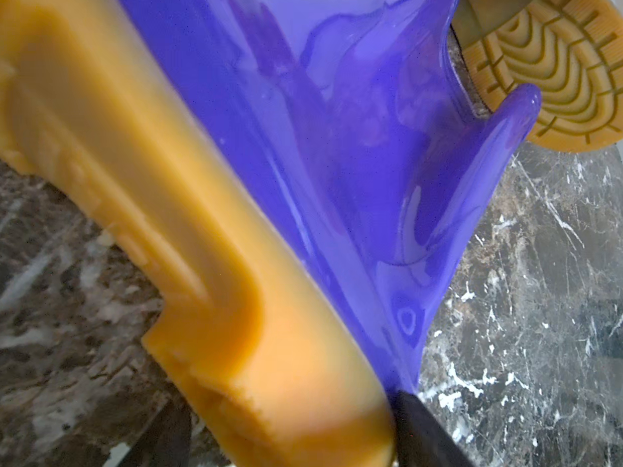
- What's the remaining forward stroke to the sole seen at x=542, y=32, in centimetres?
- around 20.3 centimetres
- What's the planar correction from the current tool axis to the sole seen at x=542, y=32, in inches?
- 7.0 inches to the right, 3.7 inches up
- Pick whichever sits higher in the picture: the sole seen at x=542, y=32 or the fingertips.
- the sole seen at x=542, y=32
